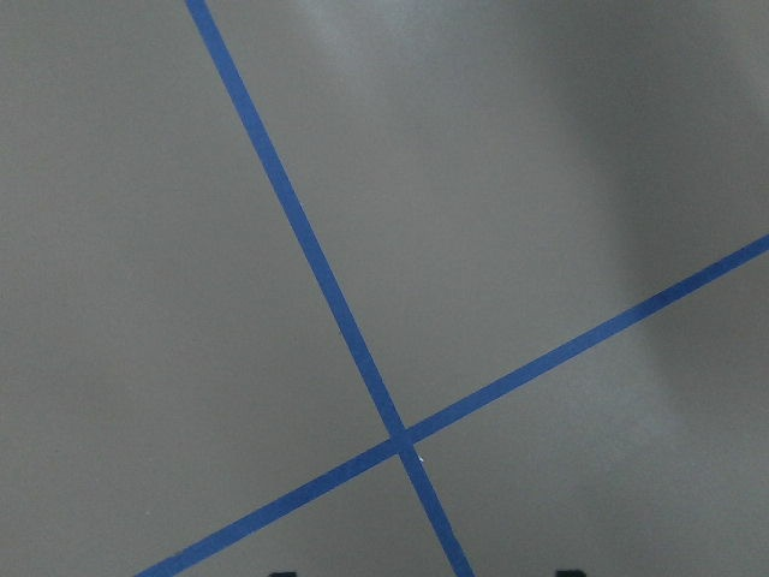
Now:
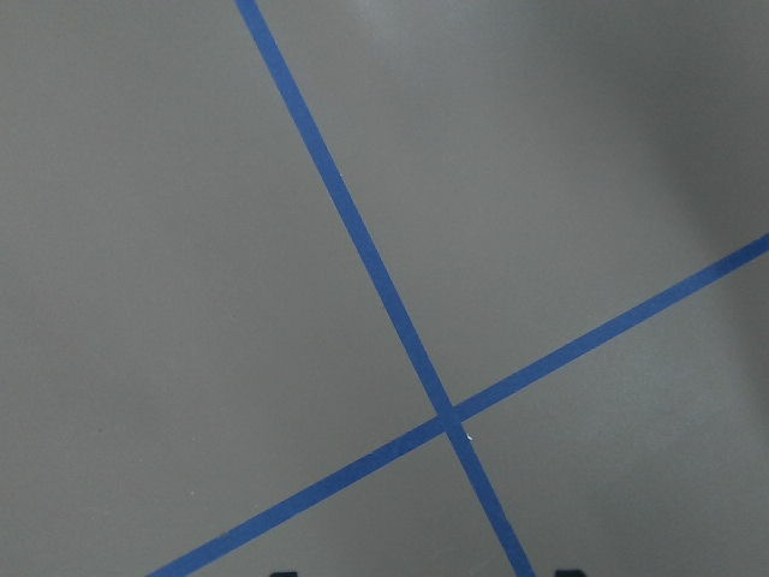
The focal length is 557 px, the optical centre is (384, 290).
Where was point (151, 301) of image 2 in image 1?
[113, 324]
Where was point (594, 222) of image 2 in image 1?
[543, 254]
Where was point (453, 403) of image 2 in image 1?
[406, 426]
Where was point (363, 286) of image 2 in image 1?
[321, 312]
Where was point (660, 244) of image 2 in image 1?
[605, 276]
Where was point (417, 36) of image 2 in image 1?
[378, 75]
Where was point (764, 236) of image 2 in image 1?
[704, 269]
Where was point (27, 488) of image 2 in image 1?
out of view
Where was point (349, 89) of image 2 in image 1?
[311, 123]
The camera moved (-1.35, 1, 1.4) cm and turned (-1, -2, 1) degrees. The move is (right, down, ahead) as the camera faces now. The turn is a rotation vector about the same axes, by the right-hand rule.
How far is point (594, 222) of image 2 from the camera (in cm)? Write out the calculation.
Same point in image 1: (543, 254)
Lens distortion: small
With the camera's turn undone = (543, 254) rotated by (1, 2, -1) degrees = (564, 241)
Shift in x = 564 - 594 = -30 px
Pixels from centre = 564 - 384 = 180 px
Depth = (focal length * move right - pixels from centre * move ahead) / shift = (557 * (-1.35) - 180 * 1.4) / (-30) = (-751.95 - 252) / (-30) = -1003.95 / (-30) = 33.5 cm
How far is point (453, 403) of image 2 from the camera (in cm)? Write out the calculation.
Same point in image 1: (406, 426)
Lens distortion: small
With the camera's turn undone = (406, 426) rotated by (1, 2, -1) degrees = (428, 415)
Shift in x = 428 - 453 = -25 px
Pixels from centre = 428 - 384 = 44 px
Depth = (focal length * move right - pixels from centre * move ahead) / shift = (557 * (-1.35) - 44 * 1.4) / (-25) = (-751.95 - 61.6) / (-25) = -813.55 / (-25) = 32.5 cm
